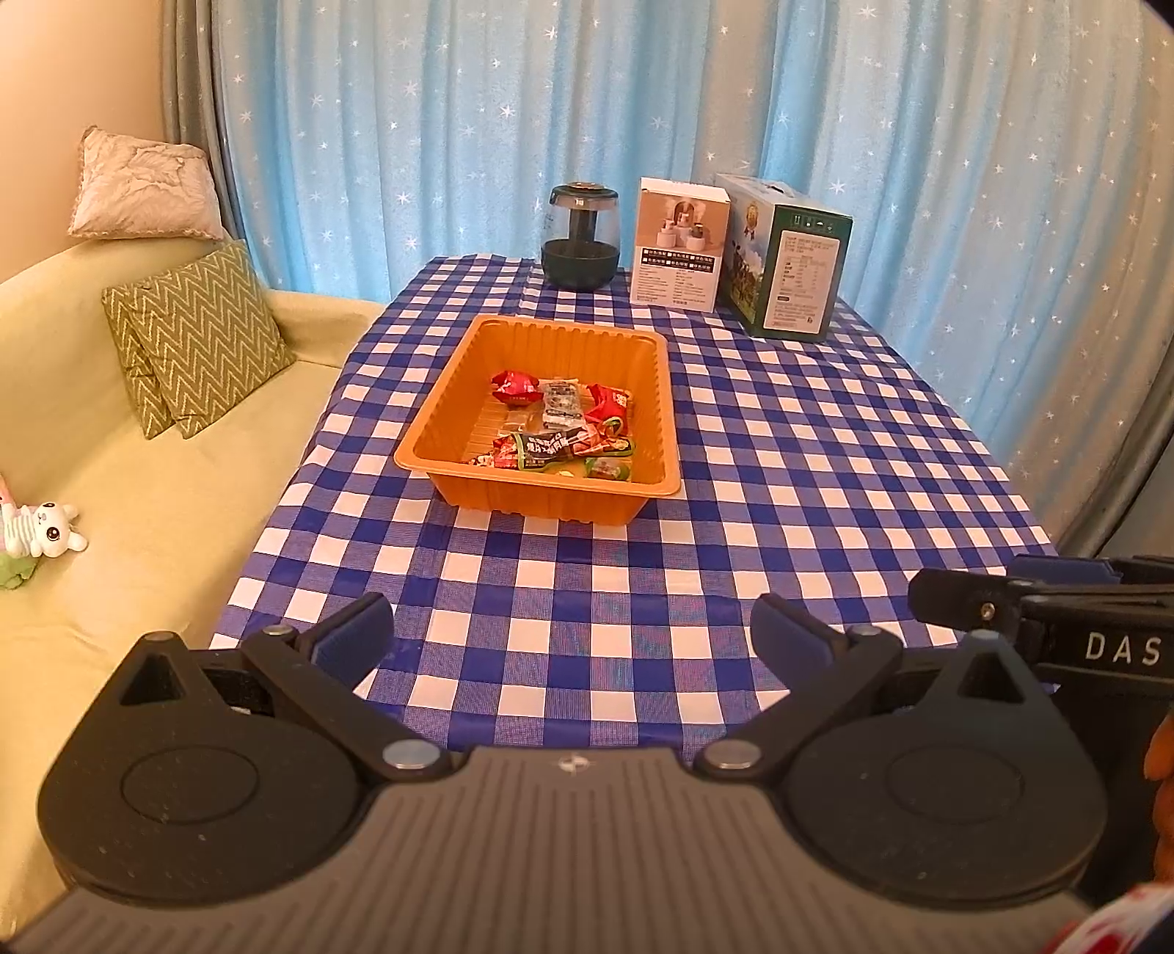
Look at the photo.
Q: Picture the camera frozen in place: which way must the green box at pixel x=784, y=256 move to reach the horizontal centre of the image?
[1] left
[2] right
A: 1
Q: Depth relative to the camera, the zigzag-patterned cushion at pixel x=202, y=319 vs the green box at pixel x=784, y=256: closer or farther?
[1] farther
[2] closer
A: 1
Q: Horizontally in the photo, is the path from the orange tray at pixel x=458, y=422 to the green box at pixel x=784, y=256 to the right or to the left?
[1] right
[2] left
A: 1
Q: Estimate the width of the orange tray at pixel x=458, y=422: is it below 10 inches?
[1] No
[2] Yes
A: 2
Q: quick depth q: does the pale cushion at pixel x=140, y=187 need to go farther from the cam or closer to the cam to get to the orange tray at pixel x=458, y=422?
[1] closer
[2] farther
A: 1
